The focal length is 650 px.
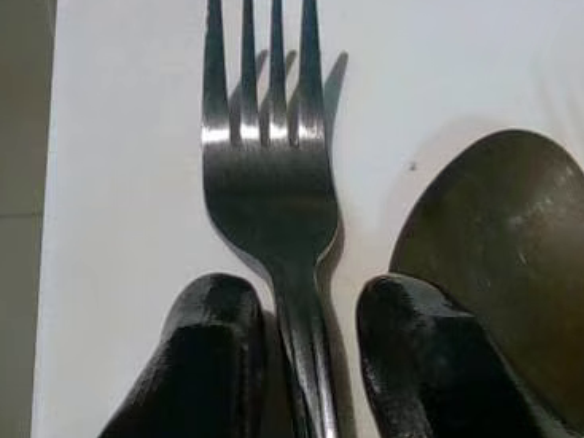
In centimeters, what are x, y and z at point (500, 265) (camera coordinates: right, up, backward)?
(3.7, -0.8, -11.6)

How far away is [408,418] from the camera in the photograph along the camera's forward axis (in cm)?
7.2

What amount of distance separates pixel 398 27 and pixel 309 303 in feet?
0.262

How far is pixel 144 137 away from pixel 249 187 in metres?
0.027

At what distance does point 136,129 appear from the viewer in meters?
0.129

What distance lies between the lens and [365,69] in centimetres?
14.5

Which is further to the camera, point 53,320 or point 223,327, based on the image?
point 53,320

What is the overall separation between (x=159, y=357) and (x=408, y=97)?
3.52 inches

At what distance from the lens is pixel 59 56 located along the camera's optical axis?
0.138 meters

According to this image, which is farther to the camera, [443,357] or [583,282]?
[583,282]

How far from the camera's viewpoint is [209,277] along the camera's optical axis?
96 millimetres

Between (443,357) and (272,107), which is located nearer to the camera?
(443,357)

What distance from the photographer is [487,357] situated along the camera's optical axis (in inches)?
2.90

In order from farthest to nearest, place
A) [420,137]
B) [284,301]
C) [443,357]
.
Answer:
[420,137] → [284,301] → [443,357]

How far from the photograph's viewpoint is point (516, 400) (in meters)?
0.068

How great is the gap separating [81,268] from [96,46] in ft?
0.176

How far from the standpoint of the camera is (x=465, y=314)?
0.082 metres

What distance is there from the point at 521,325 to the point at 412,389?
0.157ft

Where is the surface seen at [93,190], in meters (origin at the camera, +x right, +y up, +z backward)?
(-0.038, 0.005, -0.121)

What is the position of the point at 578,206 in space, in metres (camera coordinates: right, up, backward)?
(0.053, 0.002, -0.122)

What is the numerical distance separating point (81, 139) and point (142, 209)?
20mm

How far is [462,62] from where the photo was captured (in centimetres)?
15.0

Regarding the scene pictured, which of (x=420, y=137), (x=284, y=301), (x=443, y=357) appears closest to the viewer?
(x=443, y=357)
